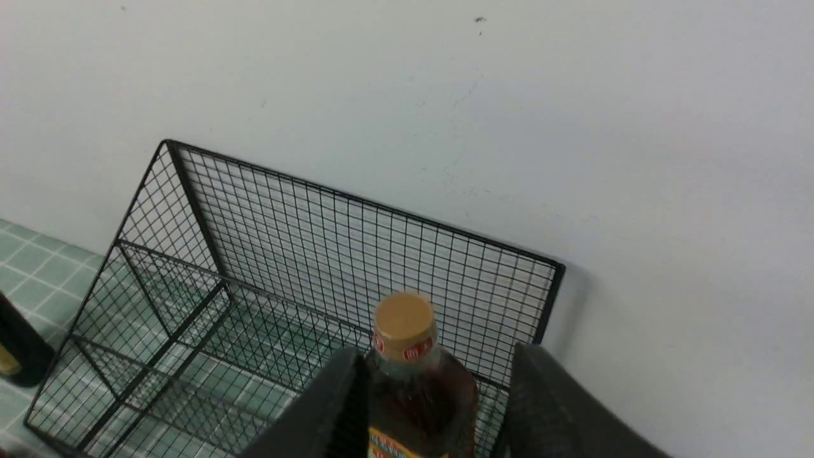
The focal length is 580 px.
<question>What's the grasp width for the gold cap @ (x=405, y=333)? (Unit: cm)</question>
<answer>Approximately 3.2cm.</answer>
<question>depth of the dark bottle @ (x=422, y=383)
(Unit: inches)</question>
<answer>About 12.7in from the camera.</answer>
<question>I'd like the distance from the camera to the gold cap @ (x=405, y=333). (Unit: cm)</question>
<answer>It's about 29.5cm away.</answer>
